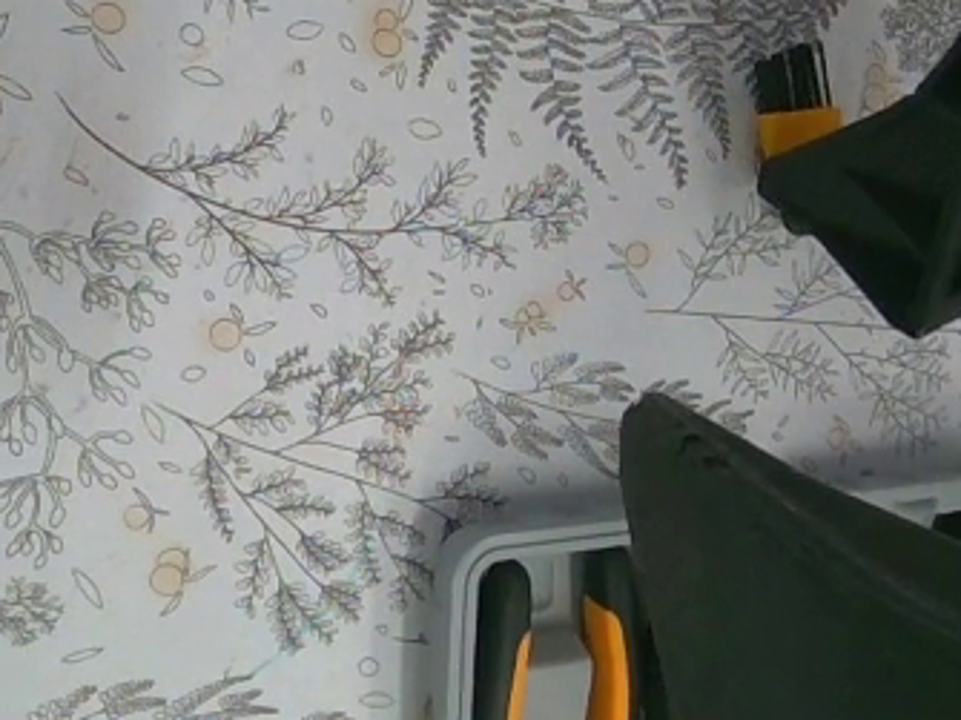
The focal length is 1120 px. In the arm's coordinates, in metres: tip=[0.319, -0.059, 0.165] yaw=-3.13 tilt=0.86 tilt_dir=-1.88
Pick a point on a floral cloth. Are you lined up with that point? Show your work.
Floral cloth: at (190, 10)
Going straight down, the gripper lands at: (100, 300)
Error right in the picture ≈ 0.024 m
Error up in the picture ≈ 0.077 m
Picture right, in the arm's axes = (cos(yaw), sin(yaw)) = (cos(-3.13), sin(-3.13)) = (-1.000, -0.012)
Picture up, in the arm's axes = (-sin(yaw), cos(yaw)) = (0.012, -1.000)
Move = error right · picture right + error up · picture up = 0.024 · (-1.000, -0.012) + 0.077 · (0.012, -1.000) = (-0.023, -0.077) m
Goal = tip + move = (0.319, -0.059) + (-0.023, -0.077) = (0.296, -0.136) m
Length of the move = √((-0.023)² + (-0.077)²) = 0.080 m
Lined up (within 0.02 m)? 0.080 ≥ 0.02, so no
